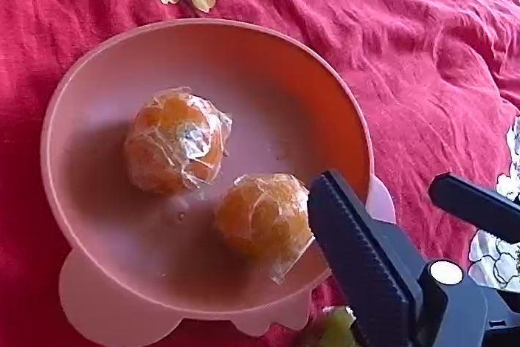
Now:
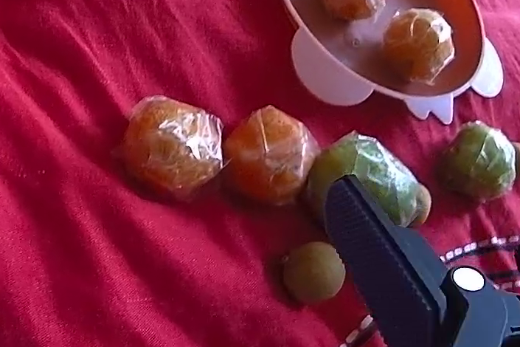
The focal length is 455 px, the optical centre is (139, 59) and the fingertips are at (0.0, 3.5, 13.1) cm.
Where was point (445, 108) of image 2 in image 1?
[299, 306]
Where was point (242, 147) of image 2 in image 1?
out of view
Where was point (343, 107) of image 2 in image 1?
out of view
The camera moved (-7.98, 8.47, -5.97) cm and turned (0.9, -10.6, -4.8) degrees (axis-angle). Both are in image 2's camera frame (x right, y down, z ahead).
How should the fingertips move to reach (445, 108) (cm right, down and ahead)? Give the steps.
Same point in image 1: (299, 306)
Lens distortion: too large to triangulate
Estimated depth: about 20.2 cm
Right of the camera: about 16.4 cm
Down from the camera: about 2.6 cm
From the fingertips = (right, down, depth) - fingertips = (16.4, 2.6, 20.2) - (0.0, 3.5, 13.1) = (16.4, -0.9, 7.1) cm
Between the fingers? no
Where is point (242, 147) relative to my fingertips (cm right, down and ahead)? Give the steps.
Same point in image 1: out of view, so can't triangulate
Estimated depth: about 17.5 cm
Right of the camera: about 4.1 cm
Down from the camera: about 3.5 cm
From the fingertips = (right, down, depth) - fingertips = (4.1, 3.5, 17.5) - (0.0, 3.5, 13.1) = (4.1, 0.0, 4.4) cm
Between the fingers? no
